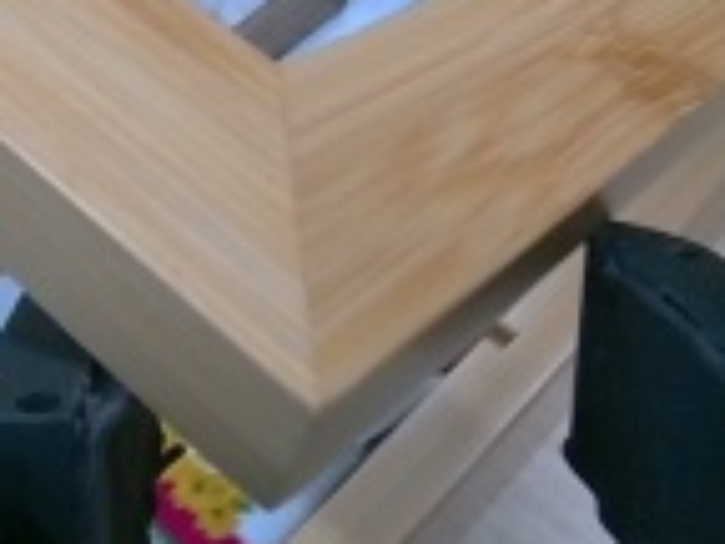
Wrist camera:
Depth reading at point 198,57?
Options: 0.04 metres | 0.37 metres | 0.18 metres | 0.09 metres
0.09 metres
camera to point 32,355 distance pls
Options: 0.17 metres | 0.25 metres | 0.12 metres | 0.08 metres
0.08 metres
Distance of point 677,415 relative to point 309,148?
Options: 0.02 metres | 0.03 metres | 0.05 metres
0.03 metres
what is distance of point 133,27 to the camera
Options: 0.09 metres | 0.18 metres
0.09 metres
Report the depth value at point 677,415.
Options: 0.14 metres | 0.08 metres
0.08 metres
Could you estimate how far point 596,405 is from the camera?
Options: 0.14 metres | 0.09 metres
0.09 metres
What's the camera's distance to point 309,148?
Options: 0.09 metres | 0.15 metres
0.09 metres
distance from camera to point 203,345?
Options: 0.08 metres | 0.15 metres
0.08 metres
